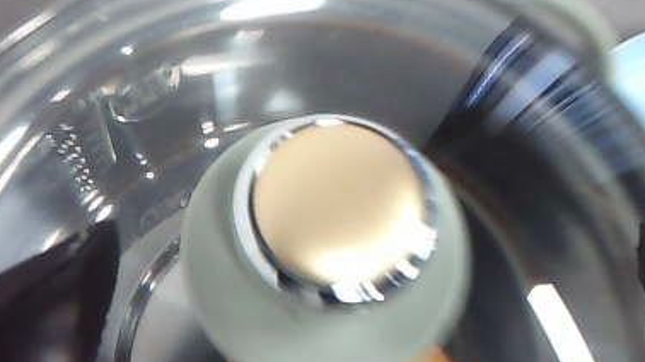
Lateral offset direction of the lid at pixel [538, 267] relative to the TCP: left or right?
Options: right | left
right
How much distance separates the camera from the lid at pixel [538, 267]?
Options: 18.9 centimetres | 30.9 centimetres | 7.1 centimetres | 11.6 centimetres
30.9 centimetres
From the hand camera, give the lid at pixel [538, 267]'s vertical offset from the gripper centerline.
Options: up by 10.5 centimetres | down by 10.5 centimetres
down by 10.5 centimetres
